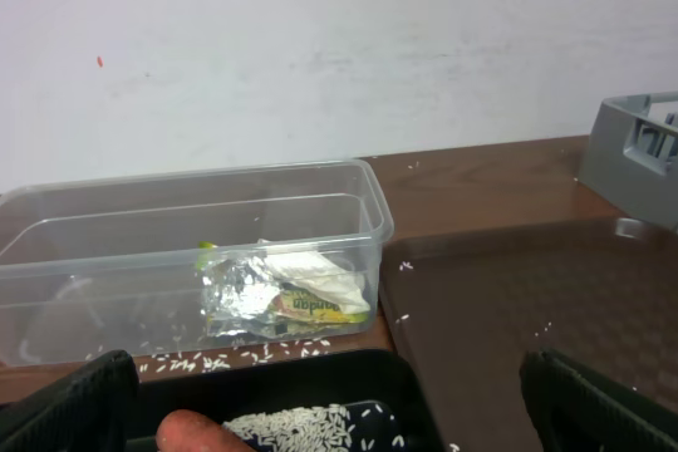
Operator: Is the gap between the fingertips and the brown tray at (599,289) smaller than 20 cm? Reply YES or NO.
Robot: NO.
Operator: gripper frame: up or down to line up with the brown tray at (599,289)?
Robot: Down.
